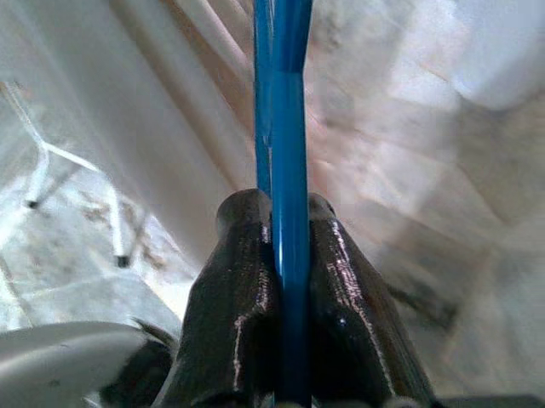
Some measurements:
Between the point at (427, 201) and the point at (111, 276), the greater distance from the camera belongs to the point at (111, 276).
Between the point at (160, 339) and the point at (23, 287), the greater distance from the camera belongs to the point at (23, 287).
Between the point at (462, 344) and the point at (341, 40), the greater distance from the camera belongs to the point at (341, 40).
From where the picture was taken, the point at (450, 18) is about 87.2 centimeters away.
